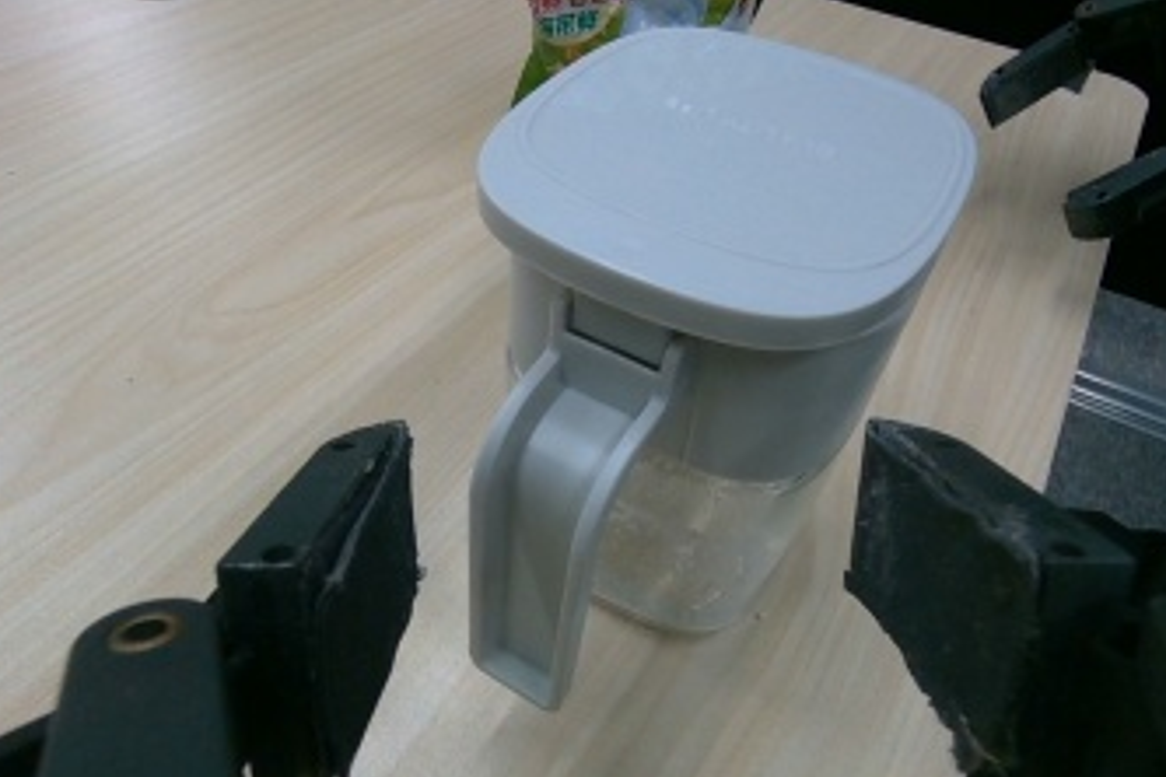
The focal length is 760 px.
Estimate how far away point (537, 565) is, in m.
0.132
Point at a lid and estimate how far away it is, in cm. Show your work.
Location: (723, 180)
Endpoints: (510, 112), (932, 252)
Apparent size = √((932 - 510)² + (252 - 112)²) = 445 px
Real size ≈ 7.3 cm
Depth = focal length × real size / apparent size = 760 × 7.3 / 445 = 12.5 cm
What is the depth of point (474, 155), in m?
0.331
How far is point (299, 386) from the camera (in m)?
0.237
